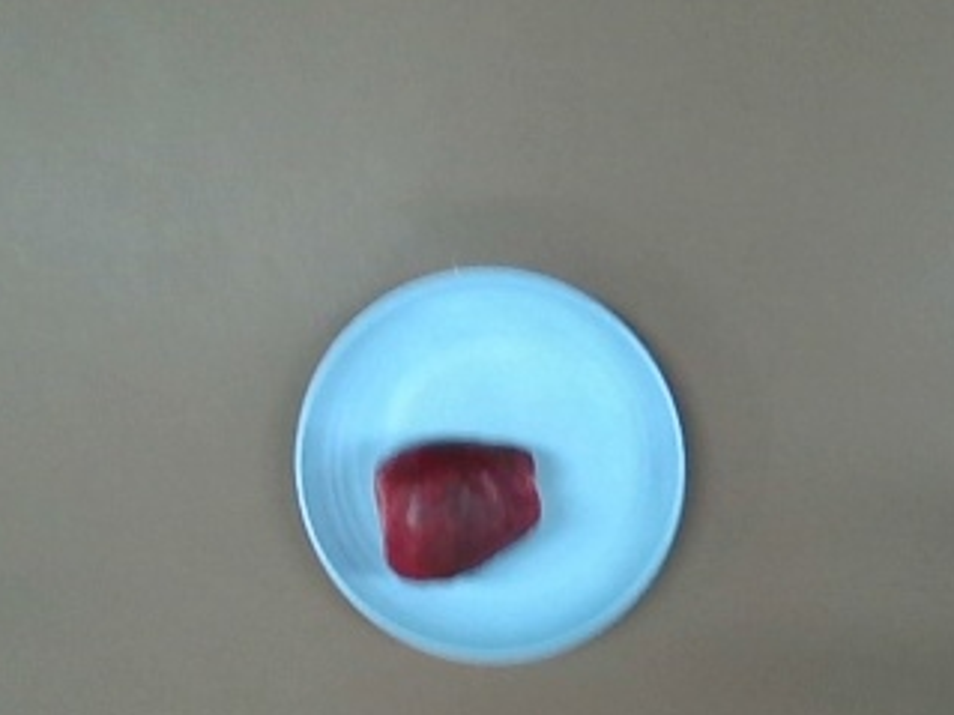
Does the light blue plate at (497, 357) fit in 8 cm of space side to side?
No
